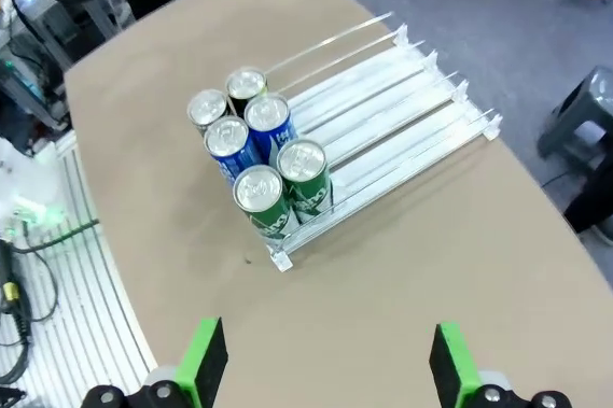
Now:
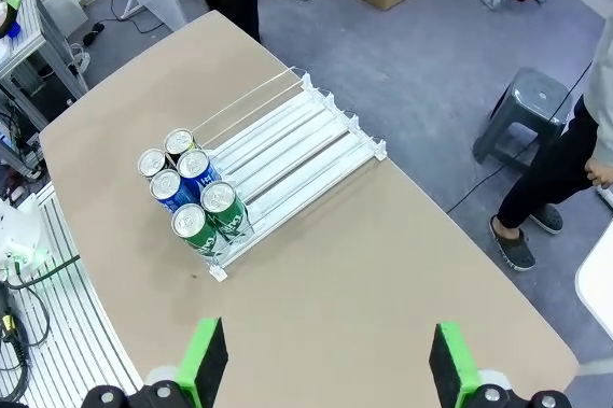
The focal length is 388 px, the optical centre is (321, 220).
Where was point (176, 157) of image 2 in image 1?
[241, 104]
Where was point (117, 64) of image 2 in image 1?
hidden
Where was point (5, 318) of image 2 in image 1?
[7, 285]
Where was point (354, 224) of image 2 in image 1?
[459, 215]
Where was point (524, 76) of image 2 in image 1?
[600, 74]
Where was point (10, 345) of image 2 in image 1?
[10, 317]
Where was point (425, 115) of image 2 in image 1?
[489, 102]
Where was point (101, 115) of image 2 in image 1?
[142, 55]
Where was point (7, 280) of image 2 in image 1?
[12, 241]
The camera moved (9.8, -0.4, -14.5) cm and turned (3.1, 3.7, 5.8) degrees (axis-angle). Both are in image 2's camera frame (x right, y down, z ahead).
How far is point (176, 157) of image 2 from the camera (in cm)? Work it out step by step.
Match in image 1: (241, 104)
Lens distortion: too large to triangulate
Depth ≈ 60.9 cm
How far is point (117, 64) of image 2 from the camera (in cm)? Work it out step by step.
Match in image 1: hidden, so can't triangulate
Depth ≈ 211.2 cm
